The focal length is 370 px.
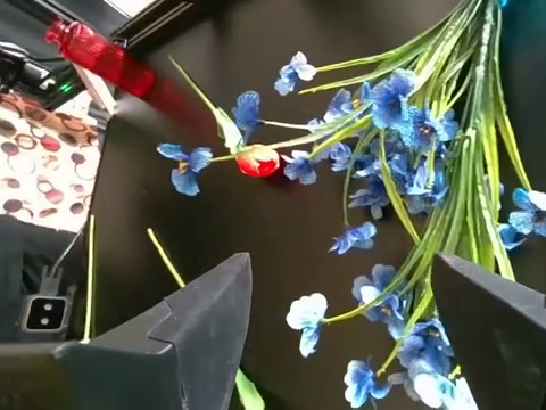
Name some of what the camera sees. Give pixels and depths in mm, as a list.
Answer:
- blue sprays (422, 171): 236 mm

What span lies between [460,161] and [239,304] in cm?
19.9

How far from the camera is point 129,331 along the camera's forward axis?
6.3cm

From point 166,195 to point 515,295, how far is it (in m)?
0.450

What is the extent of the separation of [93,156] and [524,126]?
8.511 ft

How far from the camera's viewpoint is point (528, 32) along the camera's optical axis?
0.820ft

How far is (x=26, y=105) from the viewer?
2195 mm

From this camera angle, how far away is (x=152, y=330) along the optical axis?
0.063 metres

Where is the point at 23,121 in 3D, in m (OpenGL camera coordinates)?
(-1.371, 0.463, -2.199)

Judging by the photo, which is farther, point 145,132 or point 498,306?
point 145,132

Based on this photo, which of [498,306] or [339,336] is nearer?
[498,306]

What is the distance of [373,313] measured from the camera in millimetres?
265

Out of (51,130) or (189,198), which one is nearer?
(189,198)

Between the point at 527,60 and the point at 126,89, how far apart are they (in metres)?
0.533

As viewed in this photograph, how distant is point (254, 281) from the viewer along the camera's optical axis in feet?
1.151

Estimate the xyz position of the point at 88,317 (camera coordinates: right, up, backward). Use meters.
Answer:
(-0.239, -0.146, -0.509)

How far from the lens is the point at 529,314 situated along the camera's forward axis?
6.3cm

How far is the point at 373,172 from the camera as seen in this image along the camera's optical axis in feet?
0.933
